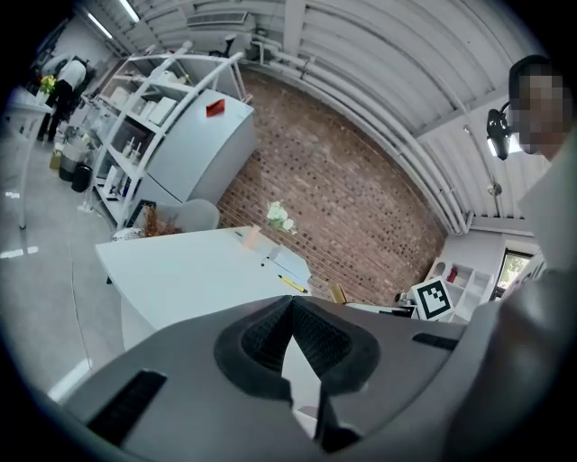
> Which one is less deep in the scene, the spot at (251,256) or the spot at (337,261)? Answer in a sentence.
Comparing the spot at (251,256) and the spot at (337,261), the smaller distance from the camera belongs to the spot at (251,256).
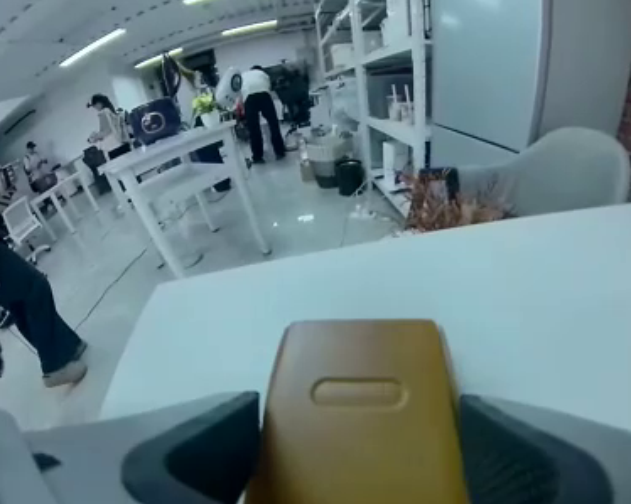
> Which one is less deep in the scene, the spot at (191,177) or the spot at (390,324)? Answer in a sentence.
Comparing the spot at (191,177) and the spot at (390,324), the smaller distance from the camera belongs to the spot at (390,324).
